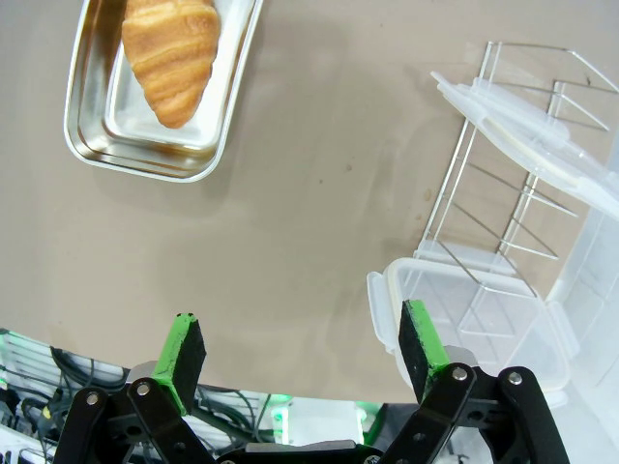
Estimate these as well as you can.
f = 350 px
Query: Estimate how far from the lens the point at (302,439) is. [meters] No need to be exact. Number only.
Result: 0.55
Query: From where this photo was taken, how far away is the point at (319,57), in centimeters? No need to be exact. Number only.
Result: 25
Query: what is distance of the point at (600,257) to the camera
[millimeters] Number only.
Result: 1103
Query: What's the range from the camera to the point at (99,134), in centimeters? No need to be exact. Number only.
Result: 25
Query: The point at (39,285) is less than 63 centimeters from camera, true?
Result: Yes
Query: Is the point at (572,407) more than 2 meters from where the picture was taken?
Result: No
